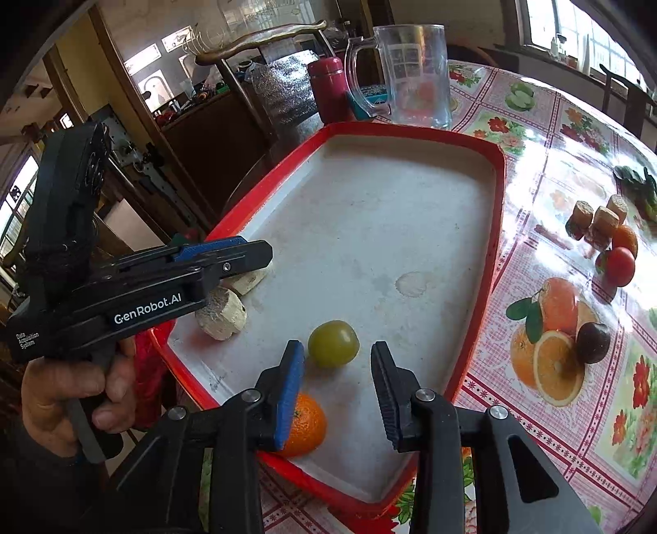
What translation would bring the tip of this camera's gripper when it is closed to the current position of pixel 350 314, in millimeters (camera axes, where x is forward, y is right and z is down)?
(29, 9, -16)

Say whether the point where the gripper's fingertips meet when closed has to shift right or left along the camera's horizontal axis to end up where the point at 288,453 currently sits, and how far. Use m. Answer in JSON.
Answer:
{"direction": "left", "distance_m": 0.023}

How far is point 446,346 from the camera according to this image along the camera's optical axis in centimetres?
13.2

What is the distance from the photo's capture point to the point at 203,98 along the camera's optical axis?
759 millimetres

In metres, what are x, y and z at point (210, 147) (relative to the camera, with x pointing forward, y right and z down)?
(0.885, -0.543, -0.587)

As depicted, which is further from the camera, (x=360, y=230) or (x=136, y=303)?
(x=360, y=230)

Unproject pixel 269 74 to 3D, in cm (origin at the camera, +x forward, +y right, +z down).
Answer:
(46.4, -16.7, -53.0)

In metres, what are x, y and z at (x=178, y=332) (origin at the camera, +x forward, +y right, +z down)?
(0.177, -0.130, 0.041)

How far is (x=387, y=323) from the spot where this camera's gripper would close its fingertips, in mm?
38

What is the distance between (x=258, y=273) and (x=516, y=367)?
18.3 cm

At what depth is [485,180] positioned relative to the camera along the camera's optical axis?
192mm

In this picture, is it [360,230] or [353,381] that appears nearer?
[353,381]

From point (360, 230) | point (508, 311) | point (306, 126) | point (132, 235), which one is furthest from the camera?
point (132, 235)

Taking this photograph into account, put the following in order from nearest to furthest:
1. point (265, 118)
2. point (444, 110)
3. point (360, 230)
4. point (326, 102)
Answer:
point (360, 230) → point (444, 110) → point (326, 102) → point (265, 118)

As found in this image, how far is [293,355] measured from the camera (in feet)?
0.35

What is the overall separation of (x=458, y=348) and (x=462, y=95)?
37.9 cm

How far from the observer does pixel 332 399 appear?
0.13 meters

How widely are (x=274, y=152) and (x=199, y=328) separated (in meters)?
0.35

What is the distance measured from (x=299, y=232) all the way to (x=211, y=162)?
1.02 metres

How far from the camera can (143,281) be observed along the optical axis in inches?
3.49

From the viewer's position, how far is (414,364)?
0.431 feet

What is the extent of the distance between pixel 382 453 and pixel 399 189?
0.668 feet

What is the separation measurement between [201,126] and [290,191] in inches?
36.96

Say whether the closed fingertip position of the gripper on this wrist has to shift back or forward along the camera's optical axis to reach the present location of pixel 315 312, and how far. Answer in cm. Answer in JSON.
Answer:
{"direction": "forward", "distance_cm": 3.6}

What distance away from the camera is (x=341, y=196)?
224 millimetres

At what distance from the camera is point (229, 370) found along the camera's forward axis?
0.16m

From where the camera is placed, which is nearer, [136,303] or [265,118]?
[136,303]
